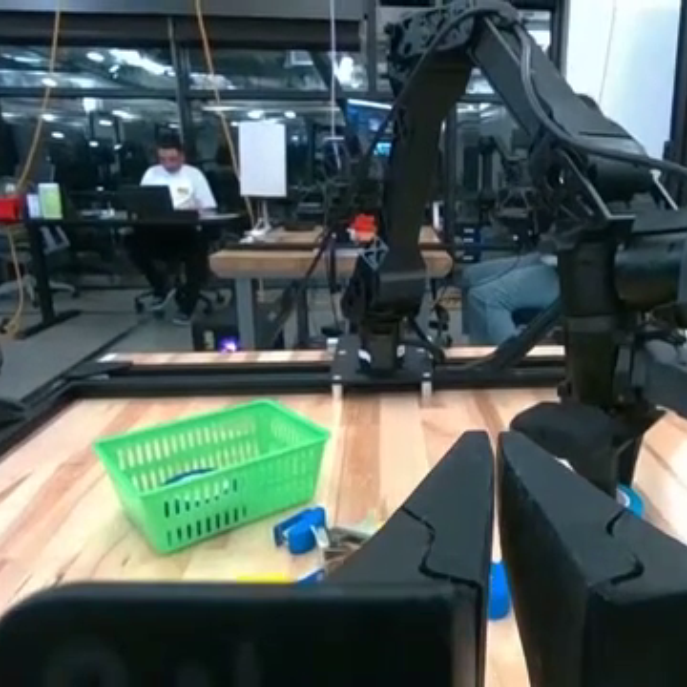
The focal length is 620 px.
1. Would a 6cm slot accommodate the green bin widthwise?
nope
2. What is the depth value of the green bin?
44.1cm
